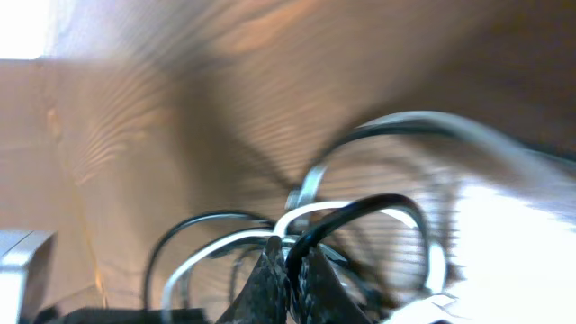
- Distance from camera: which is greater, point <28, 247> or point <445, 64>?
= point <28, 247>
- Am I right that point <40, 167> is closer to the camera than point <355, 70>, or not? Reply YES or NO.
= NO
- What depth would a depth sensor at the camera report for point <223, 139> in metres?
= 0.222
